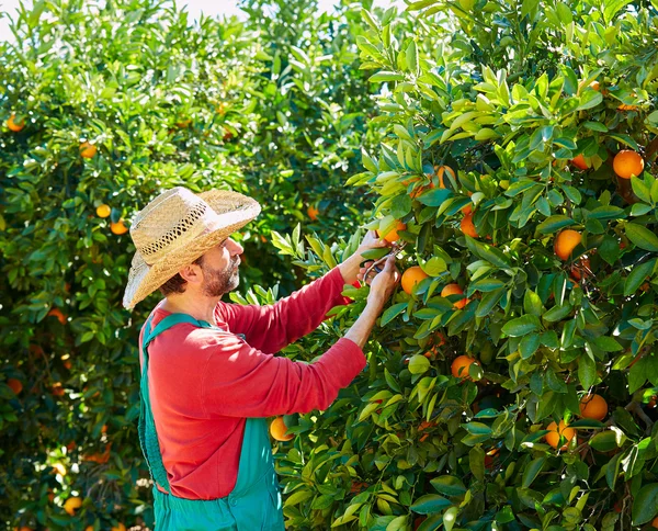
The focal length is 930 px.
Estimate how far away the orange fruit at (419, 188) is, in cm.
196.4
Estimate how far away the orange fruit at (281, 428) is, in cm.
240.2
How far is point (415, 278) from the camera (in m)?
2.02
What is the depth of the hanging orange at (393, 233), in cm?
206.9
